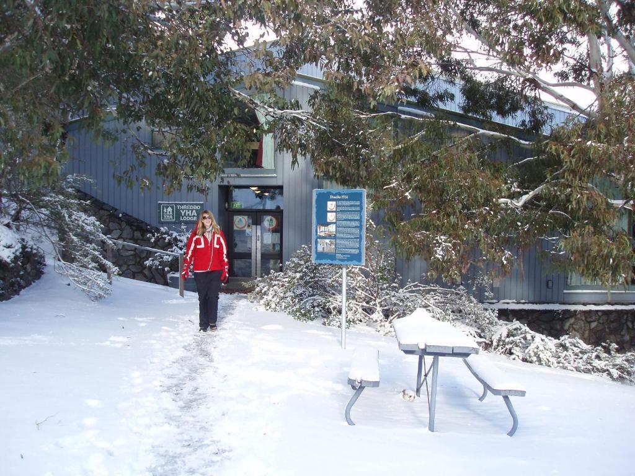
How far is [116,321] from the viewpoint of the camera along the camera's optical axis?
838 cm

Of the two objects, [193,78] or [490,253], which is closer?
[193,78]

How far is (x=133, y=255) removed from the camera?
1505 cm

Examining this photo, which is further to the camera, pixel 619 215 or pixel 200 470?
pixel 619 215

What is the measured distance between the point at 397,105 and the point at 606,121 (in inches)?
211

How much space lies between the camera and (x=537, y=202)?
10031 millimetres

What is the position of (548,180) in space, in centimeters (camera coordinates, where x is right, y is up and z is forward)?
(401, 99, 961)

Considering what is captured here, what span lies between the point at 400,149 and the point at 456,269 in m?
2.39

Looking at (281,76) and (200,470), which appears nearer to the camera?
(200,470)

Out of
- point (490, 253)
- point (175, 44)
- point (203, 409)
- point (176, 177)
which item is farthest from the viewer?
point (490, 253)

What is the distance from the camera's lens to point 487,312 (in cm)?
1125

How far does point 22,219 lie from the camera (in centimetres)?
912

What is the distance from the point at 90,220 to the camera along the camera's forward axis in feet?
31.8

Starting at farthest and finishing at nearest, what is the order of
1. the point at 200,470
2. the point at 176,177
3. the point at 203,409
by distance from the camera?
the point at 176,177 → the point at 203,409 → the point at 200,470

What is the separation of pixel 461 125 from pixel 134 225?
8919 mm

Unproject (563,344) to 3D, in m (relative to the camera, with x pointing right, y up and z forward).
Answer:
(4.48, -1.94, 10.10)

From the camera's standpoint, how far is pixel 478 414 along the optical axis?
5.28 metres

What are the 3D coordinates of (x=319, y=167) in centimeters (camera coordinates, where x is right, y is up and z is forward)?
(3, 106, 825)

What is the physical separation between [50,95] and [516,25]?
7.89 m

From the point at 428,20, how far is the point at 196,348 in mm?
6138

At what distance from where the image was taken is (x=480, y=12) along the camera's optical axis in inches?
440

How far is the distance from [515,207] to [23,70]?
778 centimetres

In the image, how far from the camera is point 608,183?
10.8m
